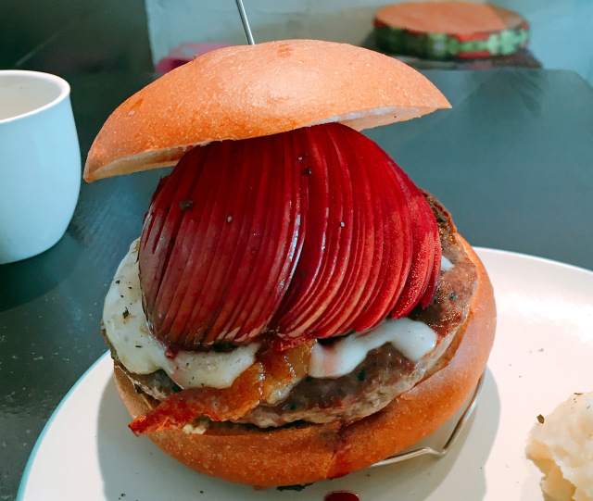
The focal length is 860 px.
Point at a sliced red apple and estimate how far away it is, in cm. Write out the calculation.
Location: (284, 241)
Endpoints: (140, 263), (435, 221)
Size in the image = √((435 − 140)² + (263 − 221)²) = 298 px
Actual size ≈ 9.2 cm
Depth = focal length × actual size / size in the image = 860 × 9.2 / 298 = 26.6 cm
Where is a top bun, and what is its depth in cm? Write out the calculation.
Location: (257, 101)
Endpoints: (98, 134), (426, 79)
Size in the image = √((426 − 98)² + (134 − 79)²) = 333 px
Actual size ≈ 10.0 cm
Depth = focal length × actual size / size in the image = 860 × 10.0 / 333 = 25.8 cm
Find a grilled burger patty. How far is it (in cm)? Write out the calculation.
Location: (376, 363)
Endpoints: (157, 399), (476, 280)
Size in the image = √((476 − 157)² + (399 − 280)²) = 340 px
Actual size ≈ 10.7 cm
Depth = focal length × actual size / size in the image = 860 × 10.7 / 340 = 27.1 cm
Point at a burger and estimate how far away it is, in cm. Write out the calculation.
Location: (288, 269)
Endpoints: (247, 47), (325, 477)
Size in the image = √((325 − 247)² + (477 − 47)²) = 437 px
Actual size ≈ 13.6 cm
Depth = focal length × actual size / size in the image = 860 × 13.6 / 437 = 26.8 cm
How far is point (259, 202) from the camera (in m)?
0.259
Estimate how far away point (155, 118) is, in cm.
25.8
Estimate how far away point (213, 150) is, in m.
0.271
